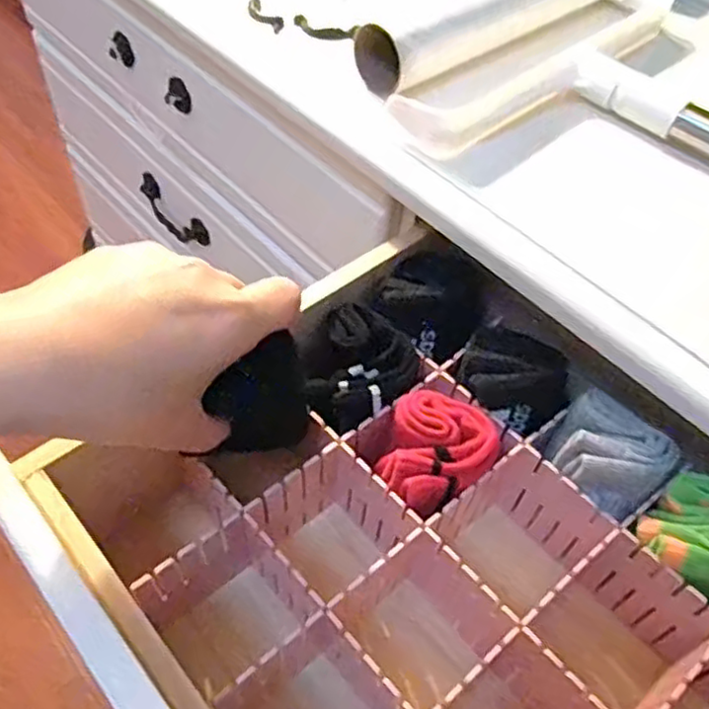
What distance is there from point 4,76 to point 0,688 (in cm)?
143.3

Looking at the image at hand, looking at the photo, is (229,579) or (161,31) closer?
(229,579)

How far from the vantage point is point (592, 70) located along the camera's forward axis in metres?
0.42

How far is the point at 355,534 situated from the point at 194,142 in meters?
0.37

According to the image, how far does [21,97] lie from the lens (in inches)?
65.80

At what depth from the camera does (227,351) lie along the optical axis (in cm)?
27.0

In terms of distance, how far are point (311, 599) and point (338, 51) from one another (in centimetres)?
34.5

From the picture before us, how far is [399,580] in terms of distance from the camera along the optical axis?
38.0 cm

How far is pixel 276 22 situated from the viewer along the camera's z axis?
0.47 m

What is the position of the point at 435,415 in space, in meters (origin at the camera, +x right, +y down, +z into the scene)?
(0.042, 0.032, 0.353)

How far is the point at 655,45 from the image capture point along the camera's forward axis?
50.8 cm

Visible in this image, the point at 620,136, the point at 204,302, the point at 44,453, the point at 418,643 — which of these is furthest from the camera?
the point at 620,136

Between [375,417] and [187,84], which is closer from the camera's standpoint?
[375,417]

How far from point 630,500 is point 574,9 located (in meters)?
0.35

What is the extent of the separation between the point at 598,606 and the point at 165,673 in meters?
0.24

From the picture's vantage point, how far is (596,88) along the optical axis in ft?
1.36

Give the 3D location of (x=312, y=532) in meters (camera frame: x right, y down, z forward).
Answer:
(-0.025, 0.105, 0.396)

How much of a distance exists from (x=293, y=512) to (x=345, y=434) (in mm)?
72

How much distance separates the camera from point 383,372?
37.5cm

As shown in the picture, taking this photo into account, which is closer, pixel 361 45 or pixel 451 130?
pixel 451 130

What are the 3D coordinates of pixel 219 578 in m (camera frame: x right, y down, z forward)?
(-0.075, 0.125, 0.377)

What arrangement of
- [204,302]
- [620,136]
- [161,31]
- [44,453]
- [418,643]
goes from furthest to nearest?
1. [161,31]
2. [620,136]
3. [418,643]
4. [44,453]
5. [204,302]

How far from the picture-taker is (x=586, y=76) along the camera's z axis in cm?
41.5
